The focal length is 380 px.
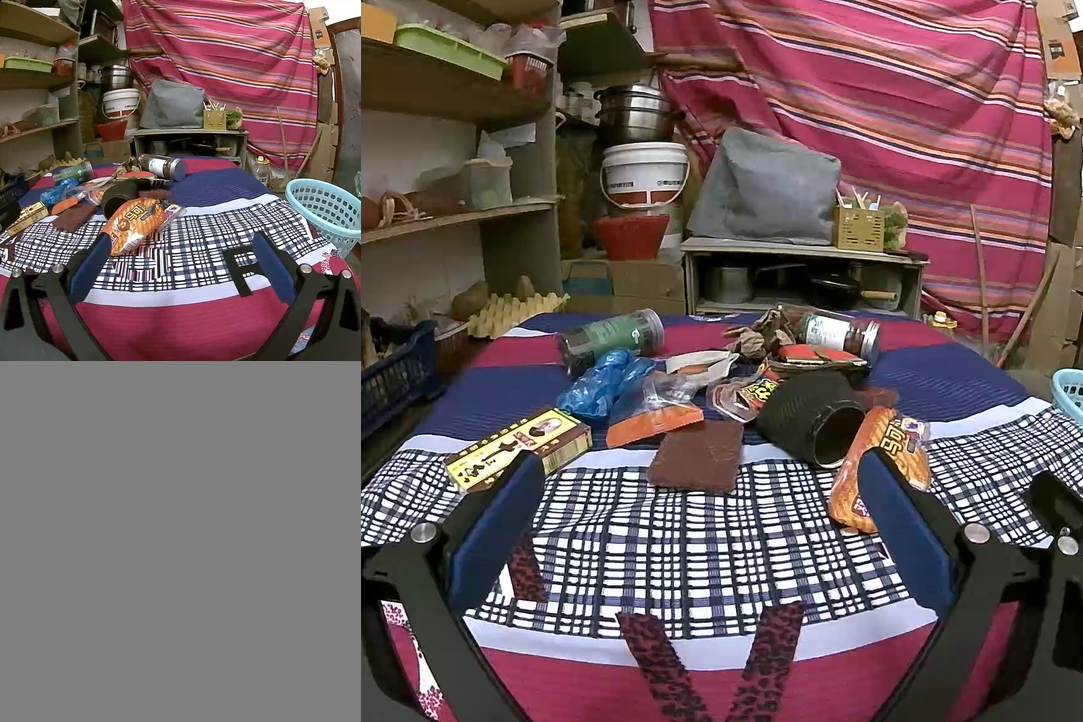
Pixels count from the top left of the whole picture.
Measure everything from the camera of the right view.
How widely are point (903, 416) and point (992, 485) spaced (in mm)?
118

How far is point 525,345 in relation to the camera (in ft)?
1.587

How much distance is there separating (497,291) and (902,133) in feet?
5.206

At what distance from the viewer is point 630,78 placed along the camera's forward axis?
3.855 ft

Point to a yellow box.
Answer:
(518, 447)

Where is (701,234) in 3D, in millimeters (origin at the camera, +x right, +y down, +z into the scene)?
(-67, -431, 1259)

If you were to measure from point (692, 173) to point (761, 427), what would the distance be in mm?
1223

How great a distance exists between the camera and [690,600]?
0.183m

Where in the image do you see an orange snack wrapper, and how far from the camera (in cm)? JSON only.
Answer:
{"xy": [885, 435], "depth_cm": 25.8}

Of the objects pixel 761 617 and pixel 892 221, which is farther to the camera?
pixel 892 221

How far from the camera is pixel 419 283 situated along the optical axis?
68.0 cm

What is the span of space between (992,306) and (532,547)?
1932mm

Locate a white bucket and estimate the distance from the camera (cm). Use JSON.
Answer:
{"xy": [642, 174], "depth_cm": 112.4}

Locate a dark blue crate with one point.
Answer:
(365, 392)

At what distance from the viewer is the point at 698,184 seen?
129.2 cm

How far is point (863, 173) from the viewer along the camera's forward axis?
4.244 feet

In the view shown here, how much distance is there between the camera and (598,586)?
186mm

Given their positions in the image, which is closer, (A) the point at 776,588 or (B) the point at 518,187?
(A) the point at 776,588

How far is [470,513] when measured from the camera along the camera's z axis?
0.228 ft

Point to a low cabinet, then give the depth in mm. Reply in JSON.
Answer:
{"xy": [797, 274], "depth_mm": 1252}

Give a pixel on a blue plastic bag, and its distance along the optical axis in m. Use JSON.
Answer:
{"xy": [604, 383], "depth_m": 0.333}

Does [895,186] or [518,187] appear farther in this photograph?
[895,186]

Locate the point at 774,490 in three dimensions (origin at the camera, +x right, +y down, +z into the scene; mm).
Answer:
(39, 95, 270)
